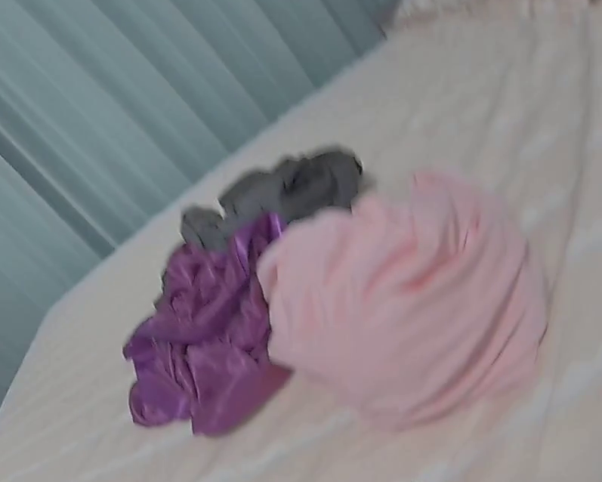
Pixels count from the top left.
**Taking 9.5 ft as the threshold, is the spot at 95,161 beyond it from the camera?**
Nope

**How far away does the spot at 168,62 sit from the point where this was shot?**
4.3 ft

**From the viewpoint of this shot, is the spot at 197,69 under 2.7 ft away?**
Nope

**Which is the closer of the two, the spot at 44,453 or the spot at 439,242?**
The spot at 439,242

**In this picture, how far from the camera is the spot at 100,285?**
3.3 ft

**Quick one: depth of the spot at 185,19?**
4.2 ft

